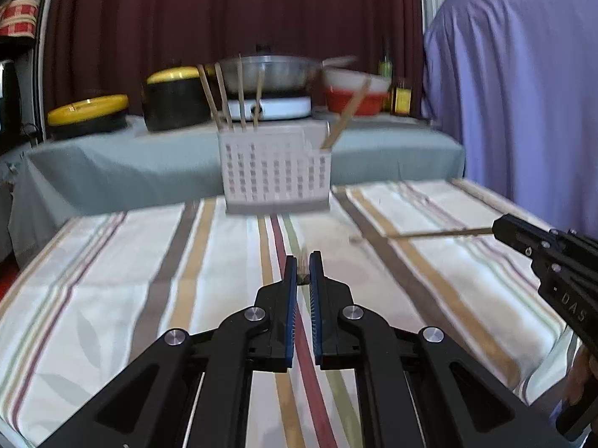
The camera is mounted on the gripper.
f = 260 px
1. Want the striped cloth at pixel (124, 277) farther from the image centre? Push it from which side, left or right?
right
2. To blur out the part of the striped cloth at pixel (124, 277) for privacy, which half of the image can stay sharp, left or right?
right
